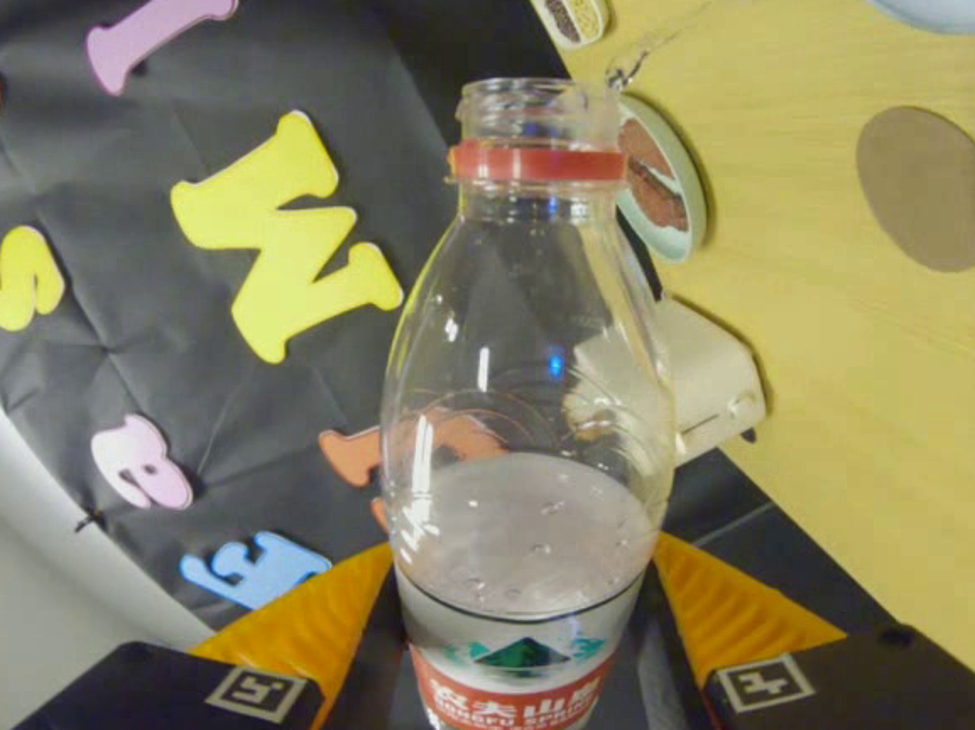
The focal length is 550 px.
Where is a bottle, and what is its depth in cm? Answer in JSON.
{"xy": [529, 403], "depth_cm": 8.7}
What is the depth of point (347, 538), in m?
0.918
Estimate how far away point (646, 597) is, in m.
0.105
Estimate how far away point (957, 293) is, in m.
0.249
